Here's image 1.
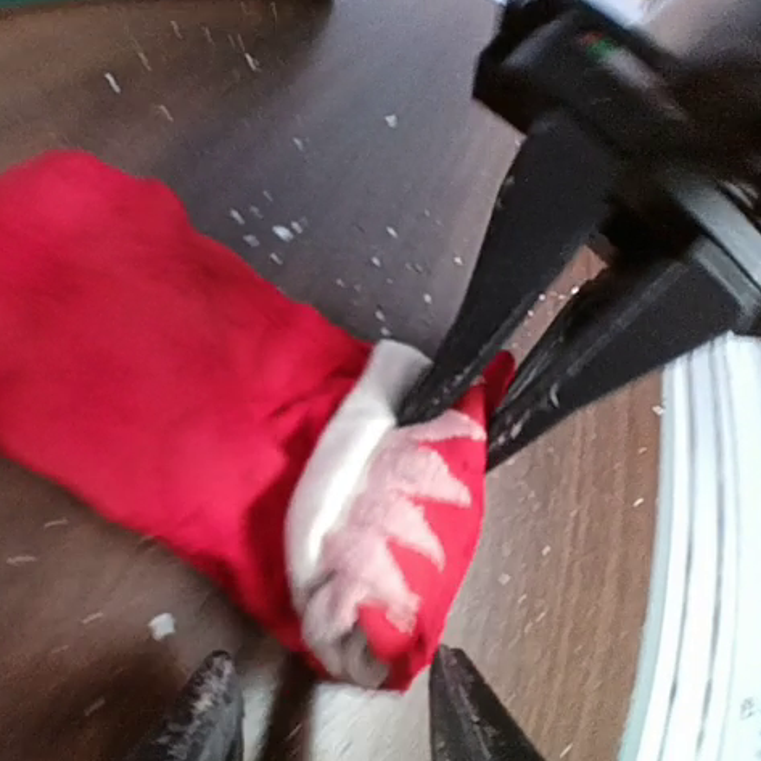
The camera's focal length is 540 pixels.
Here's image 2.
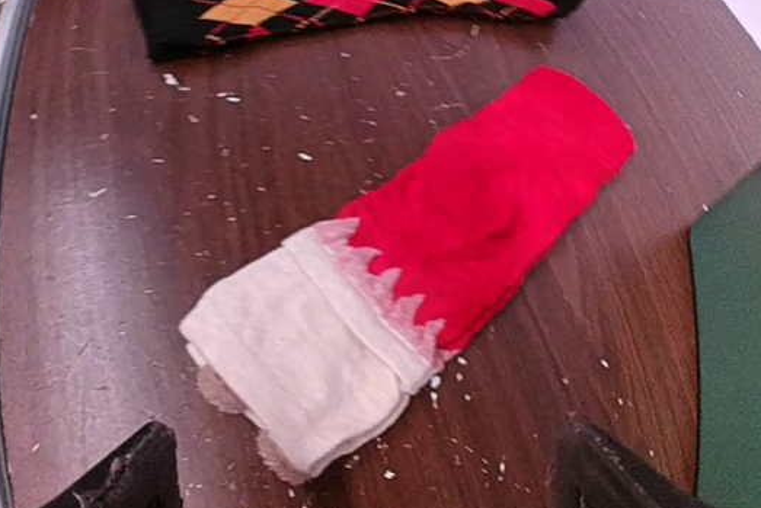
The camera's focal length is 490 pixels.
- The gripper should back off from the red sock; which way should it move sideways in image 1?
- right
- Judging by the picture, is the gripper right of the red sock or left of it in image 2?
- left
